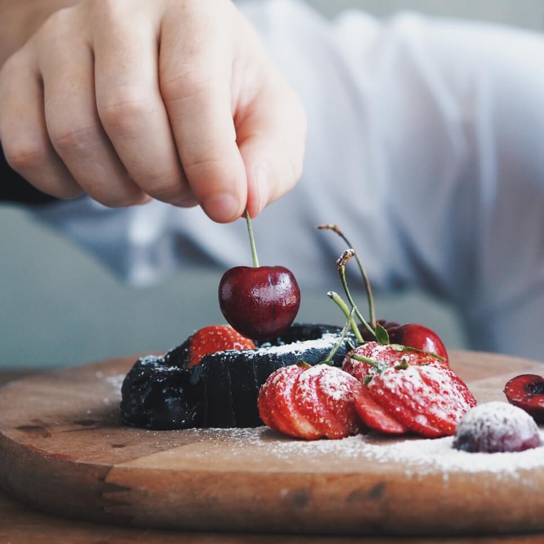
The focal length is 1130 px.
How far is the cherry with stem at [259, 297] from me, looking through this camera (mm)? ~349 mm
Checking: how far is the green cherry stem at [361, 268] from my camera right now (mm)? ~388 mm
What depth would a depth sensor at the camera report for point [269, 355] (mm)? ~348 mm
